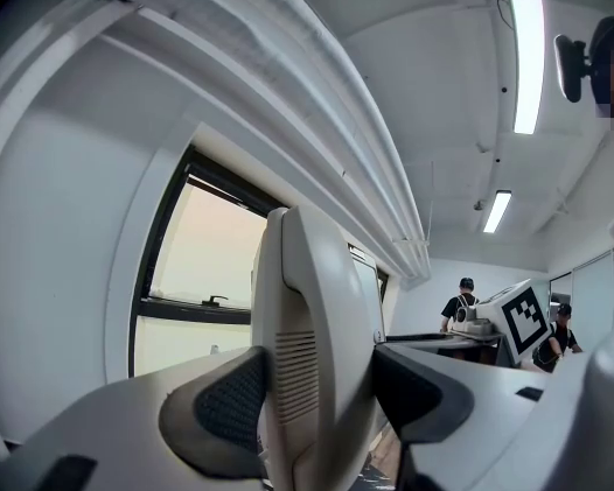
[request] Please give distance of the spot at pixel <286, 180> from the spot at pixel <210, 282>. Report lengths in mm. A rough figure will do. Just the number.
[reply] 807
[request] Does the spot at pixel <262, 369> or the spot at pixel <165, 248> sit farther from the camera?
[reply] spot at pixel <165, 248>
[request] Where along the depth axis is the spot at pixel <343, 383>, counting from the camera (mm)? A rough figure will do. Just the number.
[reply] 63
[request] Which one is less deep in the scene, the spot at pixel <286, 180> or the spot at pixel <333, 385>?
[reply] spot at pixel <333, 385>
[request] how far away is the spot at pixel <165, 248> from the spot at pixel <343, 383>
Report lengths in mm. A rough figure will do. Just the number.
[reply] 1149
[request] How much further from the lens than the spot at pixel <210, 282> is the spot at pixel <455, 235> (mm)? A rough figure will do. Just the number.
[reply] 2593
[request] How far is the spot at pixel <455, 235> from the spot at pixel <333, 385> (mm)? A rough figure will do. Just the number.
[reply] 5246
